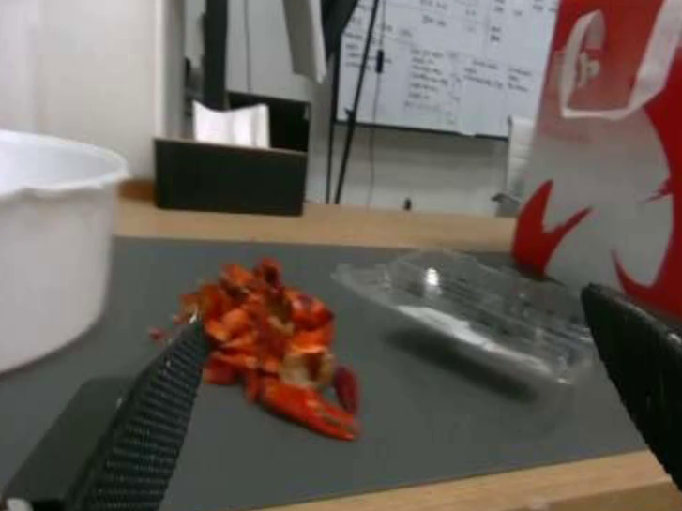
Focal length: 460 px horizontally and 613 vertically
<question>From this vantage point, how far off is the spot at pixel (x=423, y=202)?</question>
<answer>approx. 3.155 m</answer>
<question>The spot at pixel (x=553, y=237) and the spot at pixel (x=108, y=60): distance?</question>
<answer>approx. 0.666 m</answer>
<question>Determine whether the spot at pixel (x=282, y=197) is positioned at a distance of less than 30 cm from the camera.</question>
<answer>no</answer>
